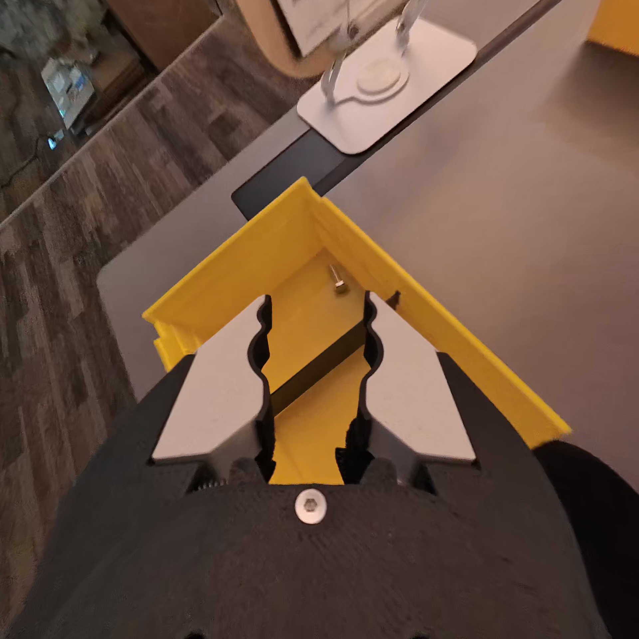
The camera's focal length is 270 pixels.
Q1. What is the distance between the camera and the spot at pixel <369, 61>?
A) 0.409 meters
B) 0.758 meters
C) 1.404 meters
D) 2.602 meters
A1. A

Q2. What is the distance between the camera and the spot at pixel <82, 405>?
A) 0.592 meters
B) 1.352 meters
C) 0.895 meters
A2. B

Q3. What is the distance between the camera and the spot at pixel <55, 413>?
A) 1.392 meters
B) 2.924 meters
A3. A

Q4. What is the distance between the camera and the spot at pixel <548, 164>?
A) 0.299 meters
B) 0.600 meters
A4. A

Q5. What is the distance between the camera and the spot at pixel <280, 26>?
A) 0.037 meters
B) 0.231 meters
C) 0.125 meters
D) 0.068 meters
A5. B

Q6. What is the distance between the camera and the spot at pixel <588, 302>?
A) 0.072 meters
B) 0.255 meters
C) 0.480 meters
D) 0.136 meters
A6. B

